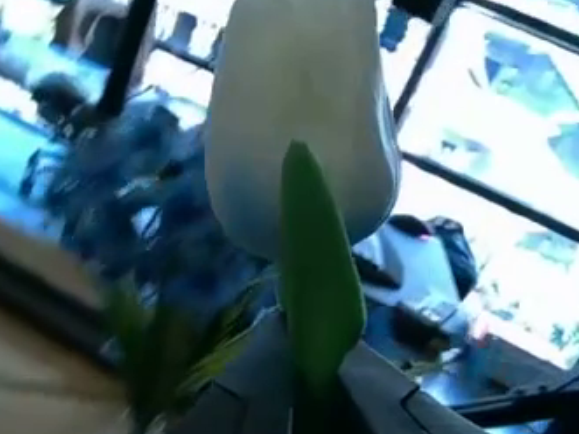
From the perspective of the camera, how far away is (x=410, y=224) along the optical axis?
1543 mm

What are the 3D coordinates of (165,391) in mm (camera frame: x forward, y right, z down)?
(354, -80, 112)

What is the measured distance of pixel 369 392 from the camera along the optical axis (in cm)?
7.3

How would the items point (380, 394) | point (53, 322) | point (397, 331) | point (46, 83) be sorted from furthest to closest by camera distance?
point (46, 83)
point (397, 331)
point (53, 322)
point (380, 394)

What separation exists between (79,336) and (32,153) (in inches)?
129.15

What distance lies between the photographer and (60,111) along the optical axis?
1.981 metres

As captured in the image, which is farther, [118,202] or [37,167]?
[37,167]

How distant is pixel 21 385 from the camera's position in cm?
54.4

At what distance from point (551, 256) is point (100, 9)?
3.035m

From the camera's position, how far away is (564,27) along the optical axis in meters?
3.264

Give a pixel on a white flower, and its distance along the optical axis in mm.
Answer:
(303, 104), 114 mm

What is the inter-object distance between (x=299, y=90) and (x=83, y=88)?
211.9 cm

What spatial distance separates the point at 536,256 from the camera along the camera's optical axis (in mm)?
3586

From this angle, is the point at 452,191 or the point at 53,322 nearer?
the point at 53,322

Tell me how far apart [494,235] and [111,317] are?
11.595 ft

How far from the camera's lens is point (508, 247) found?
360.7cm

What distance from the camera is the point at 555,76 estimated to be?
3.335 meters

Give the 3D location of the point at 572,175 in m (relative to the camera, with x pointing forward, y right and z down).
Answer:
(3.439, 1.638, -0.232)
